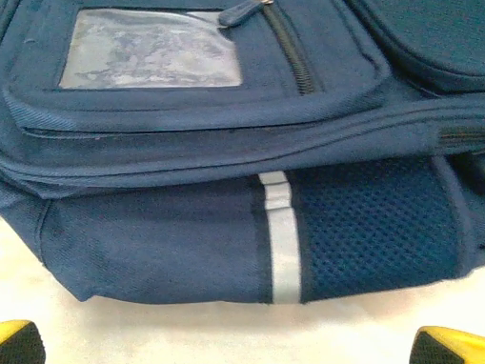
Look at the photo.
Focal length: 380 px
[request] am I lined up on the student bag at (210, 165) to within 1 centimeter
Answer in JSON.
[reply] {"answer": false}
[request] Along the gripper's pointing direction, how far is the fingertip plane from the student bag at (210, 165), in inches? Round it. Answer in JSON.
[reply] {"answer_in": 2}
